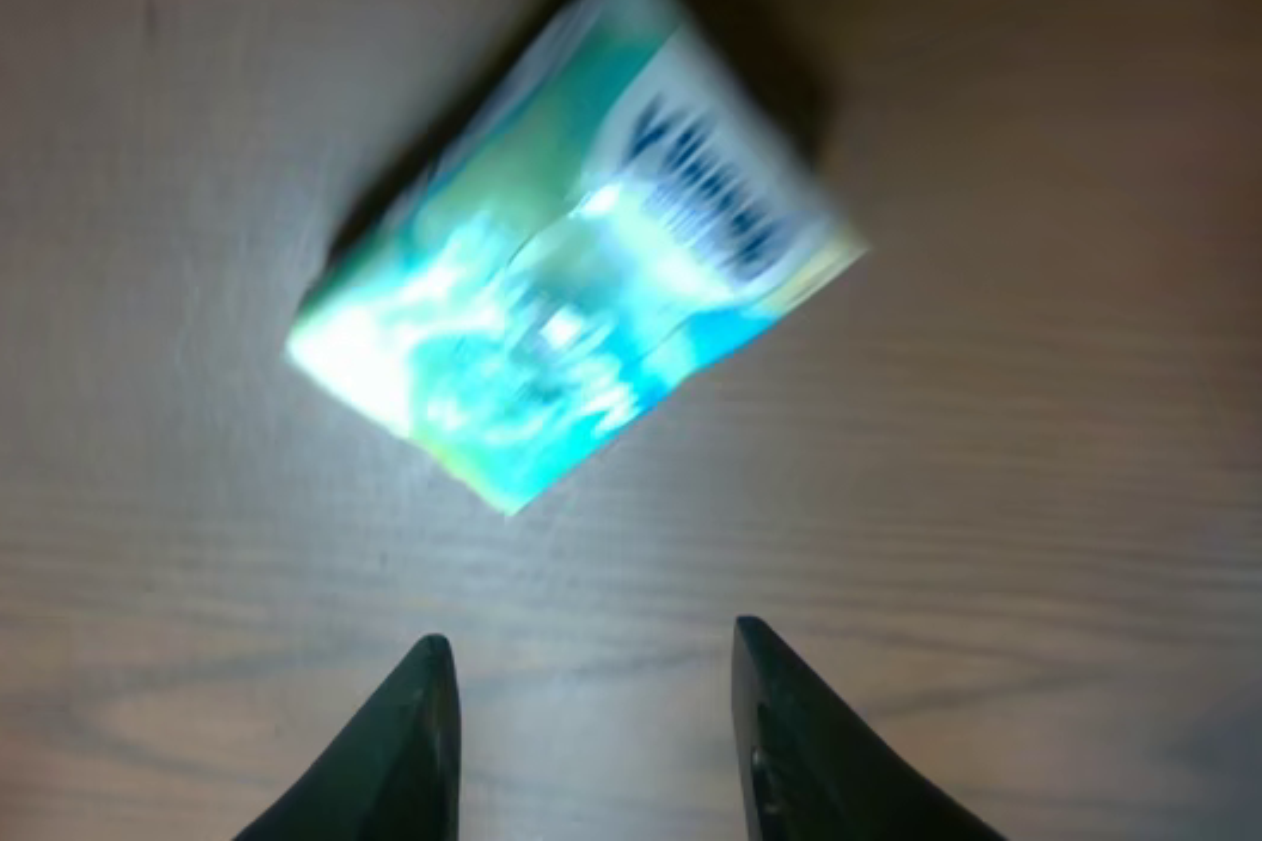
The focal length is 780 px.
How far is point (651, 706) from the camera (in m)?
0.21
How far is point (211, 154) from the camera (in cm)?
13.1
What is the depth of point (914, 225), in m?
0.14
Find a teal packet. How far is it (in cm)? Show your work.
Pixel: (615, 232)
Opposite edges: (360, 407), (748, 105)
Apparent size = √((748 − 360)² + (407 − 105)²) = 492 px
Real size ≈ 7.3 cm
Distance = focal length × real size / apparent size = 780 × 7.3 / 492 = 11.6 cm
